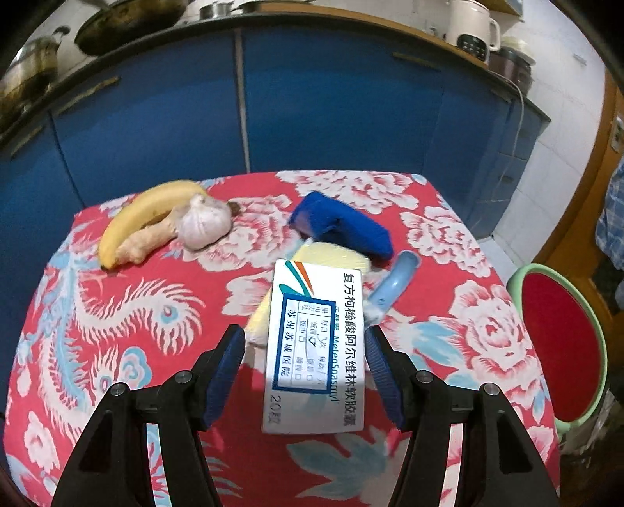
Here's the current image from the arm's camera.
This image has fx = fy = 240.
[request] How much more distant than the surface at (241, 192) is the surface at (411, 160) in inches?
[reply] About 10.9 inches
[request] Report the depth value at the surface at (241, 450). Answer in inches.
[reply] About 4.1 inches
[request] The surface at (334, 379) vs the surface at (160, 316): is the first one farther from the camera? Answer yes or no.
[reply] No
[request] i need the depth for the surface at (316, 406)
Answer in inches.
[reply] About 3.9 inches
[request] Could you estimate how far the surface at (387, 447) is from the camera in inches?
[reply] About 4.2 inches
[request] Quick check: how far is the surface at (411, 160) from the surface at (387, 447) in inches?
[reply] About 24.7 inches
